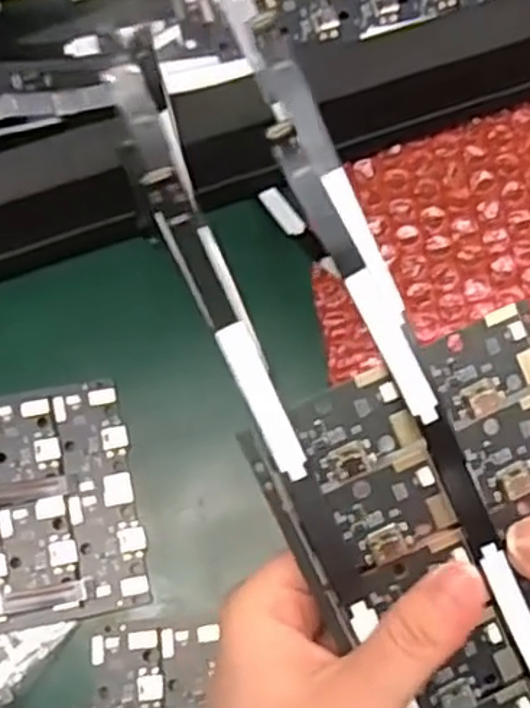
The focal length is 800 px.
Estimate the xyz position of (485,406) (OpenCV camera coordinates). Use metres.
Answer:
(0.054, 0.013, 0.190)

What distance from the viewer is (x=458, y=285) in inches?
11.24

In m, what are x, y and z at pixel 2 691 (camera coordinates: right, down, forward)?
(-0.083, 0.108, 0.251)

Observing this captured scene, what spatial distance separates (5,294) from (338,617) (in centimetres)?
17.9

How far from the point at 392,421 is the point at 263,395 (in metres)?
0.032

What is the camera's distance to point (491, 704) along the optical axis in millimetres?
190

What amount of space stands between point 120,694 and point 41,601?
39 millimetres

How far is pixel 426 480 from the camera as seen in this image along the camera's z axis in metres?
0.188

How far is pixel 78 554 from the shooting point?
26.7 centimetres

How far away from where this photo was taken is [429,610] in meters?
0.175

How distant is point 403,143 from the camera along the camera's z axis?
0.309 metres

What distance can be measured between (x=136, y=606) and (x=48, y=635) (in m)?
0.029

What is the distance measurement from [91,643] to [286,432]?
119mm

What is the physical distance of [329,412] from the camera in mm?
191

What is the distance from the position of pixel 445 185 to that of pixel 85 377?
0.478ft

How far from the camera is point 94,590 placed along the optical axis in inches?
10.29

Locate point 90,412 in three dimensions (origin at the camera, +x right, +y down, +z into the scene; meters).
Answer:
(-0.059, 0.022, 0.285)

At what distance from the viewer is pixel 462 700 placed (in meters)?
0.188
